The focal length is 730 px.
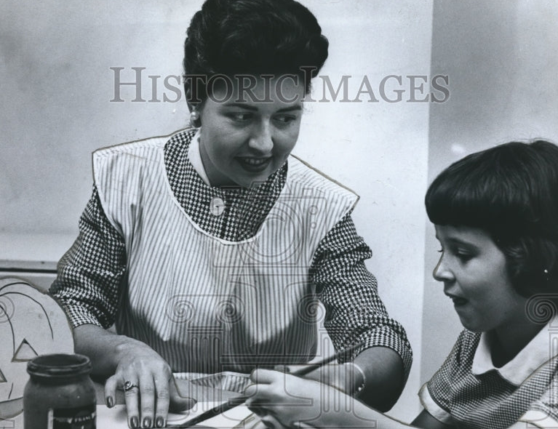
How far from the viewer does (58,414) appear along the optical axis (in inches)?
40.9

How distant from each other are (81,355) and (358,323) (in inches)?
21.7

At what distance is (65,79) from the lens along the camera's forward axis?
4.56ft

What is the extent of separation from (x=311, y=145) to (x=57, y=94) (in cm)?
50

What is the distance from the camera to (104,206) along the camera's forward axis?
142cm

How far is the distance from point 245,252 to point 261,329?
15 centimetres

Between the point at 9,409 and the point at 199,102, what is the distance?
65 cm

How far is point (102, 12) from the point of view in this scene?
4.57ft

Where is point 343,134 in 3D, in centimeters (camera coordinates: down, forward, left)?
(-16, 143, -13)

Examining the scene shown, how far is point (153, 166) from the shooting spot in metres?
1.44

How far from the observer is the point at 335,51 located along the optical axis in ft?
4.63

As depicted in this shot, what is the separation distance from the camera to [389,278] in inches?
56.9

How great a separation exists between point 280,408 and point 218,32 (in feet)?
2.25

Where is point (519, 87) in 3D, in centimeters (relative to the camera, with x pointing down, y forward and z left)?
(-25, 144, -47)

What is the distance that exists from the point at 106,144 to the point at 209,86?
0.77 ft

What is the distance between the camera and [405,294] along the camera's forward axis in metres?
1.44

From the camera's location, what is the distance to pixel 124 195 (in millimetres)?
1428

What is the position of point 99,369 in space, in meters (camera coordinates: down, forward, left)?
(0.29, 1.35, 0.34)
